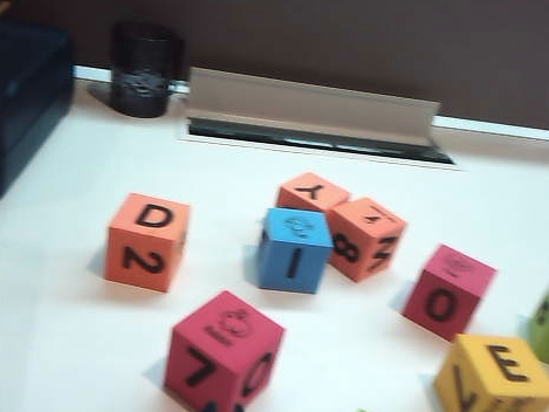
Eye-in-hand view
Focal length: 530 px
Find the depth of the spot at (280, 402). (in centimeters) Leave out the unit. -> 34.4
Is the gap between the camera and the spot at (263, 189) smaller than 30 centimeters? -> No
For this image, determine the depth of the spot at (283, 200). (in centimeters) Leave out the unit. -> 48.8
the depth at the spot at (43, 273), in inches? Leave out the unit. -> 15.8
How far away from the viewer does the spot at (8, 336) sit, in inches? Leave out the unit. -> 13.6
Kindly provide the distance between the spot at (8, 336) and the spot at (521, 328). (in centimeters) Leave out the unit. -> 40.4
